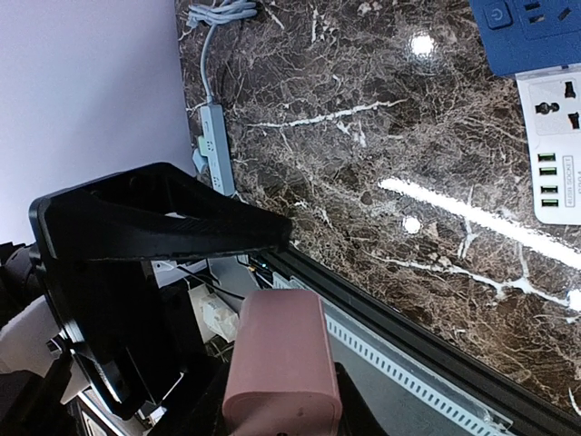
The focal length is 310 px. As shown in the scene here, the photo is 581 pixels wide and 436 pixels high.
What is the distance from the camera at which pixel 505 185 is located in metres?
0.205

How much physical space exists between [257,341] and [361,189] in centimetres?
28.5

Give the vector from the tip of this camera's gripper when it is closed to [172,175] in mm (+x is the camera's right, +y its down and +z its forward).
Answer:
(-45, -70, 29)

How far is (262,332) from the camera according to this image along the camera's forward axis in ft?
0.260

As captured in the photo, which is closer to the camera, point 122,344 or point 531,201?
point 122,344

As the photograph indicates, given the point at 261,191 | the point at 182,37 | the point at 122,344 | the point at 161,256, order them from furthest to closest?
the point at 182,37 → the point at 261,191 → the point at 122,344 → the point at 161,256

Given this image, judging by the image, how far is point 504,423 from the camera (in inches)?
9.67

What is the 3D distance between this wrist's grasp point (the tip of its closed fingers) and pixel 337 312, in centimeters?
37.1

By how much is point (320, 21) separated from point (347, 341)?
442 mm

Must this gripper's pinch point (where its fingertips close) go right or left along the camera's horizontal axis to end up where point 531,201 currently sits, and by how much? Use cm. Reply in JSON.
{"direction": "right", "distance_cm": 19.5}

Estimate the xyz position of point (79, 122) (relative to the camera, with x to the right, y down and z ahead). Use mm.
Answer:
(-441, -210, 557)

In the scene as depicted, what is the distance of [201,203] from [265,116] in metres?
0.348

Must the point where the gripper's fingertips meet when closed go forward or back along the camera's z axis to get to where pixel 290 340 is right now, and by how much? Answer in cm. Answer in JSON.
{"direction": "back", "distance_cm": 1.7}

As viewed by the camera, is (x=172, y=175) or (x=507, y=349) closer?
(x=172, y=175)

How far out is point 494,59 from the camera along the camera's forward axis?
0.371 feet

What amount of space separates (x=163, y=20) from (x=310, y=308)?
2.431 ft

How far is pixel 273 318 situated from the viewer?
8.5cm

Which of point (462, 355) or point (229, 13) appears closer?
point (462, 355)

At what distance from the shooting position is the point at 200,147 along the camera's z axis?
1.948ft

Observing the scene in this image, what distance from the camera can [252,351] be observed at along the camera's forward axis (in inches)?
2.85

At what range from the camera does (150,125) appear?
2.175ft

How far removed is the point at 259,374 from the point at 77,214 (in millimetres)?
71

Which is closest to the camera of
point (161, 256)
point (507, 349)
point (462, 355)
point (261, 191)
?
point (161, 256)

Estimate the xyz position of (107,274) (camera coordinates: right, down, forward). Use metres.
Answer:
(-0.072, 0.023, 0.113)

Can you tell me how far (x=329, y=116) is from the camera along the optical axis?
1.102ft

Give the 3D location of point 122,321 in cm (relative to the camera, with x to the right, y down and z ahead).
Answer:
(-7.0, 4.5, 12.0)

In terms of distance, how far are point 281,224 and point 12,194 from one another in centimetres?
72.4
